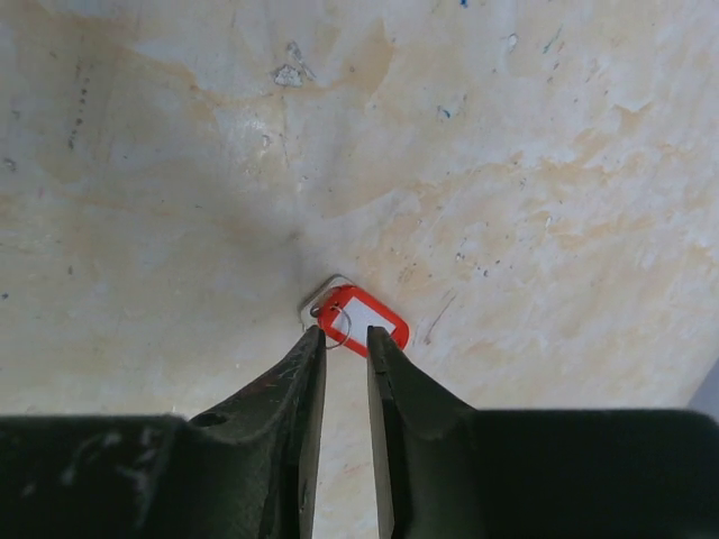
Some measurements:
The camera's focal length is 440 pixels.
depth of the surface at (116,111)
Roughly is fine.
11cm

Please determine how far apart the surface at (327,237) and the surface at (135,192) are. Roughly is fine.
6cm

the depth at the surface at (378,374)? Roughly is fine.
10cm

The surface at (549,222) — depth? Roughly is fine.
21cm

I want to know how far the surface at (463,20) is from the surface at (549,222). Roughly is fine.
10cm

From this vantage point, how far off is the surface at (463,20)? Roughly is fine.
14cm

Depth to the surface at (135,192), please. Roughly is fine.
12cm

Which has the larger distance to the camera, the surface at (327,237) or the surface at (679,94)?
The surface at (679,94)

